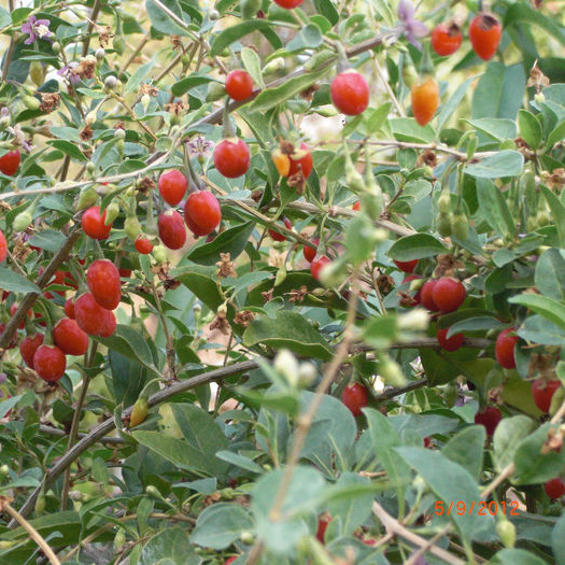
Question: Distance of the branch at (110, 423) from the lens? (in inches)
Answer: 15.4

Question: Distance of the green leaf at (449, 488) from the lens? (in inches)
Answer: 11.1

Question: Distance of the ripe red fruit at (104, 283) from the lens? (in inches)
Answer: 15.1

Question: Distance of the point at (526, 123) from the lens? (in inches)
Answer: 14.3

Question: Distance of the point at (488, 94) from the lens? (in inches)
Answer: 18.7

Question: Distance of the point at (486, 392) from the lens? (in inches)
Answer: 14.2

